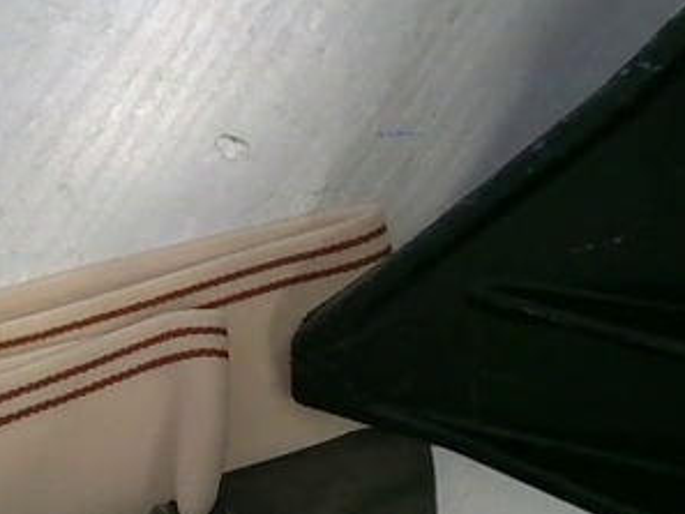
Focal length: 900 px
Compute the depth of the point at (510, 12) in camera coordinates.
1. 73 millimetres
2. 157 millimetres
2. 157 millimetres
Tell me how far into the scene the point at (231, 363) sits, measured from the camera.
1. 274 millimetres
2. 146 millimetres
2. 146 millimetres
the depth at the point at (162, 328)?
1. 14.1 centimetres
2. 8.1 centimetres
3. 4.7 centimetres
1. 14.1 centimetres
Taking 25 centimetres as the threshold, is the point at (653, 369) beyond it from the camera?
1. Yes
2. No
2. No
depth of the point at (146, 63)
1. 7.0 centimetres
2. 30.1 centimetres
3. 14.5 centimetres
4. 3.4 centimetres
3. 14.5 centimetres
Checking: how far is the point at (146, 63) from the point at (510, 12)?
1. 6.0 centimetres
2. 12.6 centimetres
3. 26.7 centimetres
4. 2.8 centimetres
1. 6.0 centimetres
